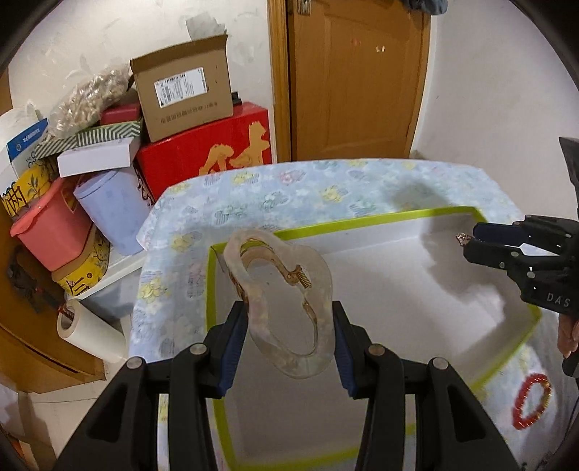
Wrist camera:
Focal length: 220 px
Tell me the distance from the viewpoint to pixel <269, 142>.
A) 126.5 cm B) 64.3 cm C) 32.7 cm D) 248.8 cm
B) 64.3 cm
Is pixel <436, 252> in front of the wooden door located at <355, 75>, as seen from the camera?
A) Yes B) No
A) Yes
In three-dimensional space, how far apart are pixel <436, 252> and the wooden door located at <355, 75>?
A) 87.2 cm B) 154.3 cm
A) 87.2 cm
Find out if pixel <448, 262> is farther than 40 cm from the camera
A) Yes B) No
B) No
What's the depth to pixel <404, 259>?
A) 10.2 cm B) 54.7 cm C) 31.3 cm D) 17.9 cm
D) 17.9 cm
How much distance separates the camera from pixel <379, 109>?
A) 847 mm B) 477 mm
A) 847 mm
